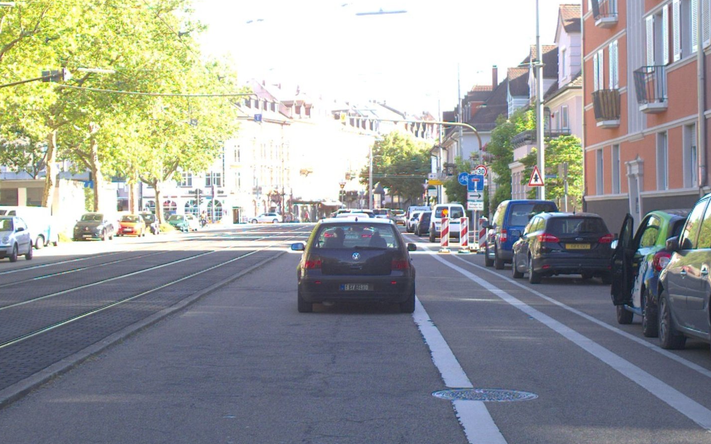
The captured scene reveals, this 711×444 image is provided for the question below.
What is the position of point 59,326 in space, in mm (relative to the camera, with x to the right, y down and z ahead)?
(-3491, 1222, 20056)

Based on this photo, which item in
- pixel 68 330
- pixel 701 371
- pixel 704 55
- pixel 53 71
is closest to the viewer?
pixel 701 371

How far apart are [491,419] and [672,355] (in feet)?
20.2

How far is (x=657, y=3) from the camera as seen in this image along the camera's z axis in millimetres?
46899

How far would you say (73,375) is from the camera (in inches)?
589

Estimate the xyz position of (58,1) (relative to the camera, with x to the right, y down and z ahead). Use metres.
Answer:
(-12.03, -8.91, 69.00)

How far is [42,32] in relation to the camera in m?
66.9

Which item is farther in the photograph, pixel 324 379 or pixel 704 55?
pixel 704 55

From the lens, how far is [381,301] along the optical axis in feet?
77.3

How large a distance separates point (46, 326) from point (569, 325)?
22.6 feet

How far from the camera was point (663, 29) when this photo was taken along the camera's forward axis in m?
45.7

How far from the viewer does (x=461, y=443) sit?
1095 centimetres

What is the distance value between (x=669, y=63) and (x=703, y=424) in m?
33.7

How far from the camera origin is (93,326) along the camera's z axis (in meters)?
20.1

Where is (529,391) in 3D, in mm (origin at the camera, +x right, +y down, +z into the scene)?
(1456, 1412, 14197)

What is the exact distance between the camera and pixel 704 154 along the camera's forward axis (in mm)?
41104

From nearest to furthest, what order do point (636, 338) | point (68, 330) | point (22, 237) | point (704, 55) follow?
point (68, 330)
point (636, 338)
point (704, 55)
point (22, 237)

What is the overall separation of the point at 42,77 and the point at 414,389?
5620 cm

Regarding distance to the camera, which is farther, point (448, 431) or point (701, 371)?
point (701, 371)

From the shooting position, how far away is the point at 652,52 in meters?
47.7

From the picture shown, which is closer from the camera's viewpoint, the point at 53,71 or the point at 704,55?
the point at 704,55

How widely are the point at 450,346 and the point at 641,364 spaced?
2.72 metres

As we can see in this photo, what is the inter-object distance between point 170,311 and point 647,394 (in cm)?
1059
